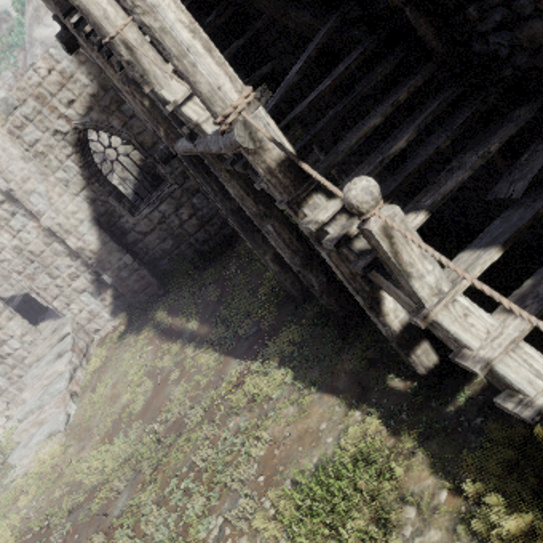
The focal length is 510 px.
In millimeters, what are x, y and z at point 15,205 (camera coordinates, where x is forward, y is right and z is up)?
(16693, -8355, 2125)

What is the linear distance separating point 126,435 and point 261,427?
653cm

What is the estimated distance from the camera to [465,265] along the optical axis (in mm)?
4297

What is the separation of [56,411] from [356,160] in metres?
12.4

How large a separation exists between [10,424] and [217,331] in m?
11.7

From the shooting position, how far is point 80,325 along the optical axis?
18774 mm

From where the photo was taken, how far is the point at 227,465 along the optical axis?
7.83 metres

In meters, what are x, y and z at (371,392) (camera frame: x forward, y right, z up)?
(6.90, 1.35, -1.65)

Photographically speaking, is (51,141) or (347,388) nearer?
(347,388)

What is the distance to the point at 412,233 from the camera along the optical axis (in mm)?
3970

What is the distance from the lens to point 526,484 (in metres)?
4.45

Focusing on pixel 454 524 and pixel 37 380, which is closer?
pixel 454 524

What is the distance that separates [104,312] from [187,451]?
419 inches

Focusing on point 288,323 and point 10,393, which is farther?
point 10,393

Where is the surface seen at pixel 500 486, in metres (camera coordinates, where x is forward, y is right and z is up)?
(4.43, 2.01, -1.89)

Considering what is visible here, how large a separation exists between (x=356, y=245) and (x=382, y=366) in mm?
2927

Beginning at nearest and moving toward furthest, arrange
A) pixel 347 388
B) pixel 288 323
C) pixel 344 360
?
1. pixel 347 388
2. pixel 344 360
3. pixel 288 323

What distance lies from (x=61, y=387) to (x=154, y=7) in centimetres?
1454

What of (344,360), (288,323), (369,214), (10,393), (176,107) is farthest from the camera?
(10,393)

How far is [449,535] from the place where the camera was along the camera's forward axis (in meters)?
4.65

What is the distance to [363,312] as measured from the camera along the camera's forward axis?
8.41m

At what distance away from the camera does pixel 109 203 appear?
16.5 meters

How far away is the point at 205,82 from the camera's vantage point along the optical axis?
15.5 ft
